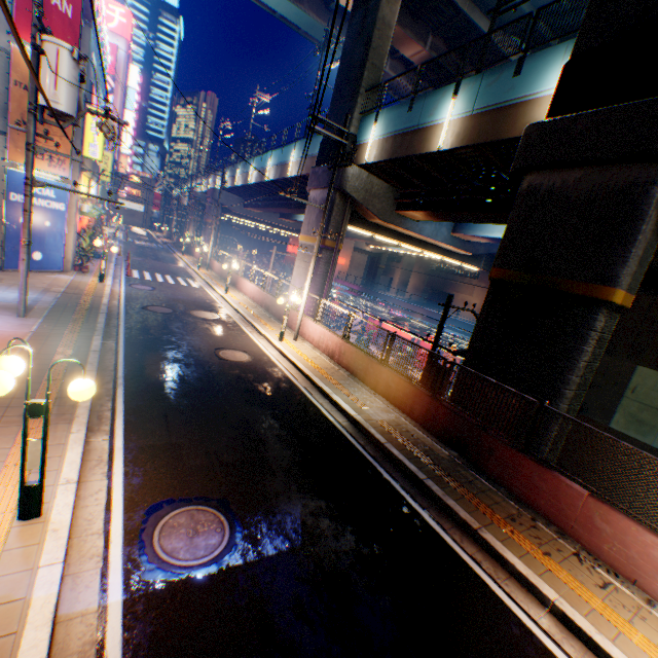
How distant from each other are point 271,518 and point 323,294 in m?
15.4

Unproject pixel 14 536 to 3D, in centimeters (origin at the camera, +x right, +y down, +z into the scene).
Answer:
(-383, 253, 401)

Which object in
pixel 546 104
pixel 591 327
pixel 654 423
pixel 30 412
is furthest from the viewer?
pixel 654 423

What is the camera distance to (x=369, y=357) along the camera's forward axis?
1222 cm

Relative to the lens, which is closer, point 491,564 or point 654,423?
point 491,564

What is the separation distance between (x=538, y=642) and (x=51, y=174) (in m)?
23.1

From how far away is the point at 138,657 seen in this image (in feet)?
11.1

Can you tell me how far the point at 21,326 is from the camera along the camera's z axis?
384 inches

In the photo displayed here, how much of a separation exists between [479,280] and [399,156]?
47217 mm

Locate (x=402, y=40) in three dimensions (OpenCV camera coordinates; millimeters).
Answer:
(6211, -24366, 27797)

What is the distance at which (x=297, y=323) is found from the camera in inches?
612

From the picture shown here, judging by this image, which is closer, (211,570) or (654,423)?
(211,570)

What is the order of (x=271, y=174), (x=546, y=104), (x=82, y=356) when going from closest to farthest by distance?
1. (x=82, y=356)
2. (x=546, y=104)
3. (x=271, y=174)

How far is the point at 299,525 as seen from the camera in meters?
5.49

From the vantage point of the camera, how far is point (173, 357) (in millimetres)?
10859

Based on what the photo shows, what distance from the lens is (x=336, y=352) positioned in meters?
13.9

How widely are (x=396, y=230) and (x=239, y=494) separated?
2003cm

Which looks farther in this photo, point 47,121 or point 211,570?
point 47,121

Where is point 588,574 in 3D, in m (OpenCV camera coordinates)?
(4.55, 4.29, 5.76)

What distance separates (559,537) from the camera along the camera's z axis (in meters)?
6.52

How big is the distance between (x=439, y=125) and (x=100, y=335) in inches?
585

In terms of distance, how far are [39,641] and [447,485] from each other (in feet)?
22.4

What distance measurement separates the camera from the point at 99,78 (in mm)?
20844
